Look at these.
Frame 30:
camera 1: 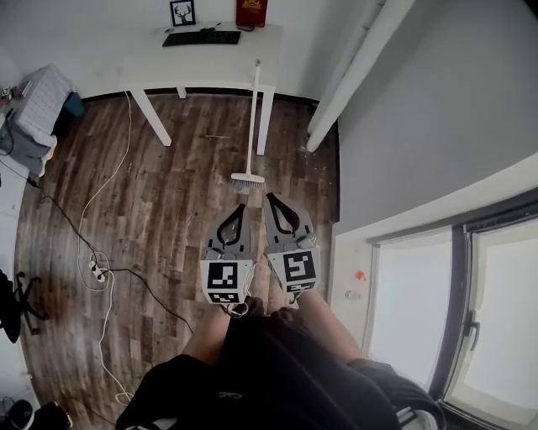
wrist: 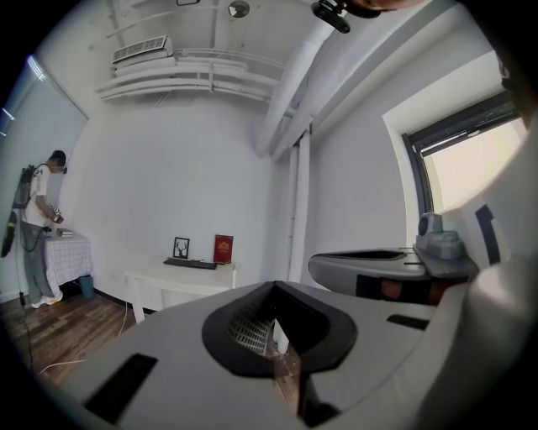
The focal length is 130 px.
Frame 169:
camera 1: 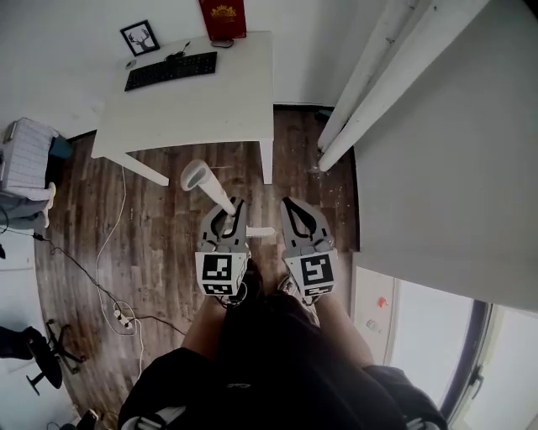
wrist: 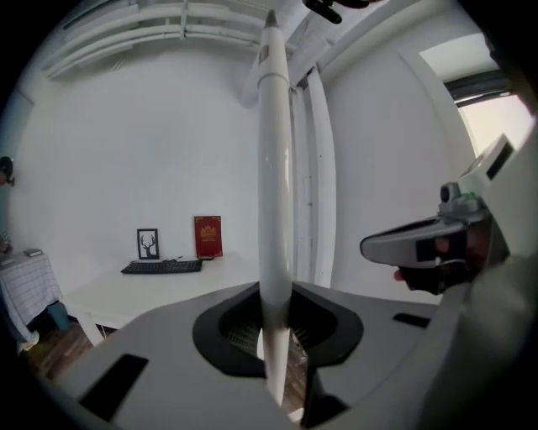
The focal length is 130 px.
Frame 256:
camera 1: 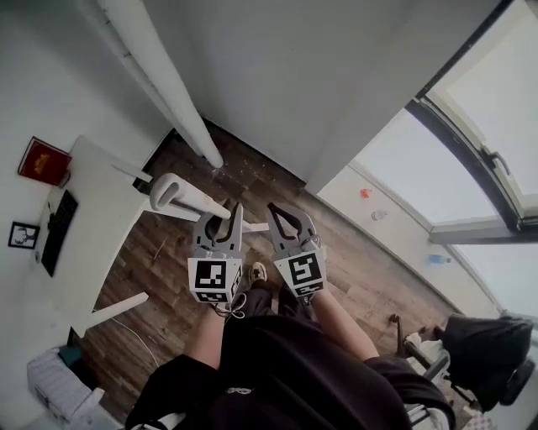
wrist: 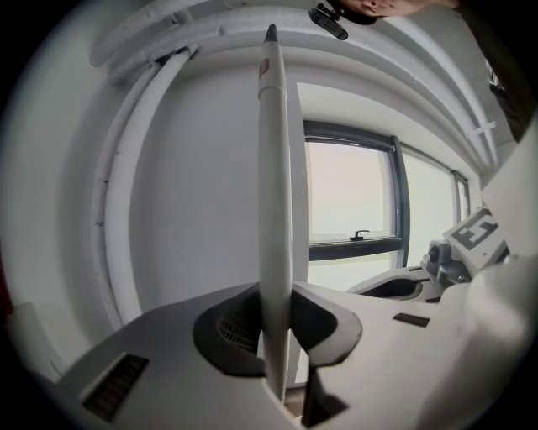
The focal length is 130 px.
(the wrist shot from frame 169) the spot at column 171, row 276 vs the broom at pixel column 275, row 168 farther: spot at column 171, row 276
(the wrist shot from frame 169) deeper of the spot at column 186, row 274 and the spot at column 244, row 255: spot at column 244, row 255
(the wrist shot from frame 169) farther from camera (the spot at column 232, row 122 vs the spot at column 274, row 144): spot at column 232, row 122
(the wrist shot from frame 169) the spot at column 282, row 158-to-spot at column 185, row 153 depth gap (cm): 65.0
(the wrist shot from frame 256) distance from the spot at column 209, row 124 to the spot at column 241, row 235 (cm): 51.7
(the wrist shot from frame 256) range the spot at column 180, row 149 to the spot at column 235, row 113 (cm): 30.0
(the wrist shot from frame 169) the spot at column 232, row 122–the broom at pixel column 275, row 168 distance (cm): 108.7
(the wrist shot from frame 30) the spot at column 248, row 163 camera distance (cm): 134.4
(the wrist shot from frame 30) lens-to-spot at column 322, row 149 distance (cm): 103.0
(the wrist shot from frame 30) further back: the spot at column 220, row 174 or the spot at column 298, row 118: spot at column 220, row 174
